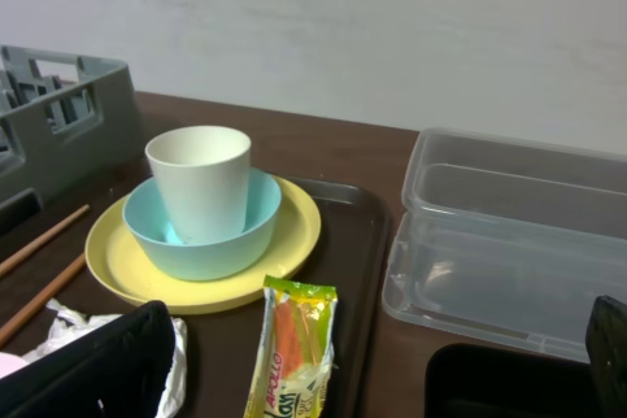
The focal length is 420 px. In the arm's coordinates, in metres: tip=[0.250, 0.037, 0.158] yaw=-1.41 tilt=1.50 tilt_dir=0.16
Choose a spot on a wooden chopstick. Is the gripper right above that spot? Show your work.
Wooden chopstick: at (9, 262)
Where the gripper would land: below the image
Error right in the image ≈ -0.272 m
Error up in the image ≈ 0.182 m
Image right, in the arm's axes = (cos(yaw), sin(yaw)) = (cos(-1.41), sin(-1.41)) = (0.160, -0.987)
Image up, in the arm's axes = (-sin(yaw), cos(yaw)) = (0.987, 0.160)
Move = error right × image right + error up × image up = -0.272 × (0.160, -0.987) + 0.182 × (0.987, 0.160) = (0.136, 0.298) m
Target = tip + move = (0.250, 0.037) + (0.136, 0.298) = (0.386, 0.335) m
Length of the move = √(0.136² + 0.298²) = 0.328 m
Lined up (within 0.02 m)? 0.328 ≥ 0.02, so no
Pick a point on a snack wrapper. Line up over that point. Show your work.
Snack wrapper: at (295, 353)
Where the gripper would land: below the image
Error right in the image ≈ -0.040 m
Error up in the image ≈ 0.108 m
Image right, in the arm's axes = (cos(yaw), sin(yaw)) = (cos(-1.41), sin(-1.41)) = (0.160, -0.987)
Image up, in the arm's axes = (-sin(yaw), cos(yaw)) = (0.987, 0.160)
Move = error right × image right + error up × image up = -0.040 × (0.160, -0.987) + 0.108 × (0.987, 0.160) = (0.100, 0.057) m
Target = tip + move = (0.250, 0.037) + (0.100, 0.057) = (0.350, 0.094) m
Length of the move = √(0.100² + 0.057²) = 0.115 m
Lined up before moving (within 0.02 m)? 0.115 ≥ 0.02, so no
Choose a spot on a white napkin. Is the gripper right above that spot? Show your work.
White napkin: at (70, 325)
Where the gripper would land: below the image
Error right in the image ≈ -0.187 m
Error up in the image ≈ 0.122 m
Image right, in the arm's axes = (cos(yaw), sin(yaw)) = (cos(-1.41), sin(-1.41)) = (0.160, -0.987)
Image up, in the arm's axes = (-sin(yaw), cos(yaw)) = (0.987, 0.160)
Move = error right × image right + error up × image up = -0.187 × (0.160, -0.987) + 0.122 × (0.987, 0.160) = (0.090, 0.204) m
Target = tip + move = (0.250, 0.037) + (0.090, 0.204) = (0.340, 0.241) m
Length of the move = √(0.090² + 0.204²) = 0.223 m
Lined up (within 0.02 m)? 0.223 ≥ 0.02, so no
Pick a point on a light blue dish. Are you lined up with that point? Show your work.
Light blue dish: at (212, 261)
Where the gripper would land: below the image
Error right in the image ≈ -0.109 m
Error up in the image ≈ 0.170 m
Image right, in the arm's axes = (cos(yaw), sin(yaw)) = (cos(-1.41), sin(-1.41)) = (0.160, -0.987)
Image up, in the arm's axes = (-sin(yaw), cos(yaw)) = (0.987, 0.160)
Move = error right × image right + error up × image up = -0.109 × (0.160, -0.987) + 0.170 × (0.987, 0.160) = (0.150, 0.135) m
Target = tip + move = (0.250, 0.037) + (0.150, 0.135) = (0.400, 0.172) m
Length of the move = √(0.150² + 0.135²) = 0.202 m
Lined up (within 0.02 m)? 0.202 ≥ 0.02, so no
